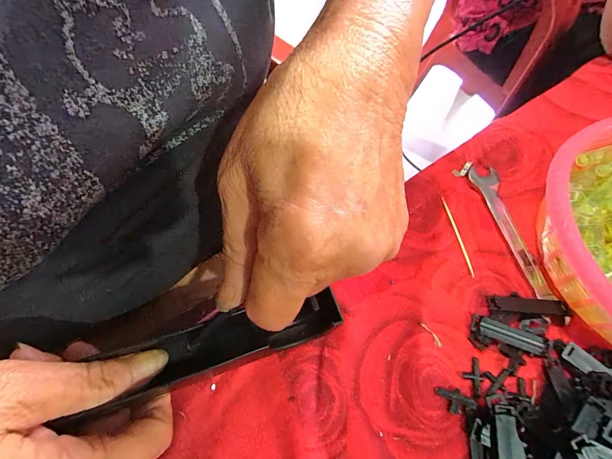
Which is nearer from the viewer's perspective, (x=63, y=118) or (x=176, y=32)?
(x=63, y=118)

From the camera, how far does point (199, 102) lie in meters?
0.168

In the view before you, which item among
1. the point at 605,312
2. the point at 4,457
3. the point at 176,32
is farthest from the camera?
the point at 605,312

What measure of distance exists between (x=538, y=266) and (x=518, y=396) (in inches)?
3.28

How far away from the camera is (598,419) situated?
0.163 meters

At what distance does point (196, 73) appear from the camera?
0.160m

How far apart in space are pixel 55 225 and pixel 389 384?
0.607ft

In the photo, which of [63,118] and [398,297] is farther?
[398,297]

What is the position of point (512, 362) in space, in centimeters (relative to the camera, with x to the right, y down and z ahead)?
(12.2, 7.9, 18.9)

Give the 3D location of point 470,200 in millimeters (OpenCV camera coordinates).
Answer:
(122, -21, 236)

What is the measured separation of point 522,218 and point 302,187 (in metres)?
0.194

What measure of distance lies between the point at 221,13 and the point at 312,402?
0.700ft

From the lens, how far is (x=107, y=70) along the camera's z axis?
0.132 meters

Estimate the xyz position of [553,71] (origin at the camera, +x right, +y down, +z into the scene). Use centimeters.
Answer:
(34.0, -21.7, 43.8)

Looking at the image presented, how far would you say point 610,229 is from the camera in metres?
0.198

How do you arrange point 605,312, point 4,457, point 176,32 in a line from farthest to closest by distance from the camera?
1. point 605,312
2. point 176,32
3. point 4,457

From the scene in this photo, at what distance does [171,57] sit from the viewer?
150 mm

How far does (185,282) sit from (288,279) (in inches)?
5.42

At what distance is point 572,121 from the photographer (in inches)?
10.65

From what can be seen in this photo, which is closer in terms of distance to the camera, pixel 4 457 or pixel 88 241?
pixel 4 457

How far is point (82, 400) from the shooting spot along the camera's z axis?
0.133 metres

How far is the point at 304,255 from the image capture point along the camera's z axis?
0.348ft

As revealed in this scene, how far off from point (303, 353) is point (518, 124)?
24.9 centimetres
